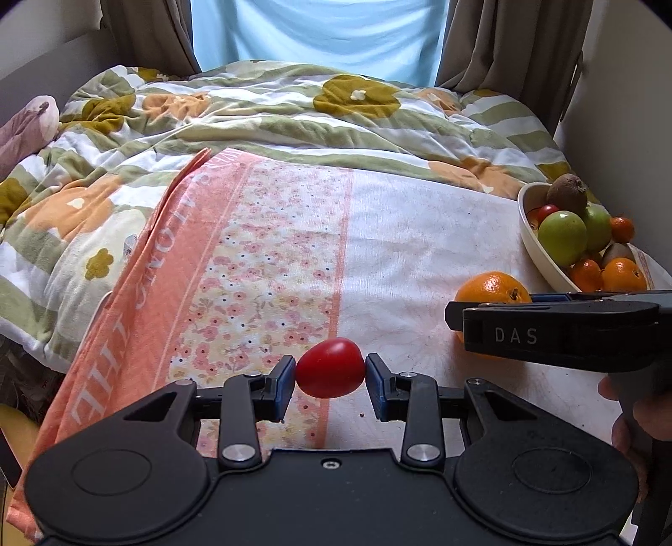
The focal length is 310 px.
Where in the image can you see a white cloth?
(420, 252)

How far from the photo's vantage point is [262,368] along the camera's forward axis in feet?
0.63

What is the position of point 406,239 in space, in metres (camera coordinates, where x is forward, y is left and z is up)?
(0.267, -0.066, 0.046)

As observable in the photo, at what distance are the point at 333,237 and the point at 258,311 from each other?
92 mm

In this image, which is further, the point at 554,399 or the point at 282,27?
the point at 282,27

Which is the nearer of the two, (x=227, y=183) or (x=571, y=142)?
(x=227, y=183)

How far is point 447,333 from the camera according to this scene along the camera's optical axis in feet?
0.71

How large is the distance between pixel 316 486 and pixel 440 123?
86.8cm

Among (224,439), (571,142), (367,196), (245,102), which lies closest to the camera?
(224,439)

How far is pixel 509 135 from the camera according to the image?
32.92 inches

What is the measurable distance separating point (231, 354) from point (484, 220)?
272mm

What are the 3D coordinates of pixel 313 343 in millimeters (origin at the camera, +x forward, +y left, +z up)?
(205, 11, -34)

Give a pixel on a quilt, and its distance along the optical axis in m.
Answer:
(294, 122), 0.701 m

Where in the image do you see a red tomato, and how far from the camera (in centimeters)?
(330,368), 13.8 centimeters

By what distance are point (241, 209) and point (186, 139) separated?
1.977ft

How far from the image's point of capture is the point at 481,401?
0.274ft

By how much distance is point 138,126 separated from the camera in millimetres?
706

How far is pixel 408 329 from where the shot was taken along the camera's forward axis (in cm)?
21.5

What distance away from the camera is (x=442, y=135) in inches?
27.61

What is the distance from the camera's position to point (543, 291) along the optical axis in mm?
245
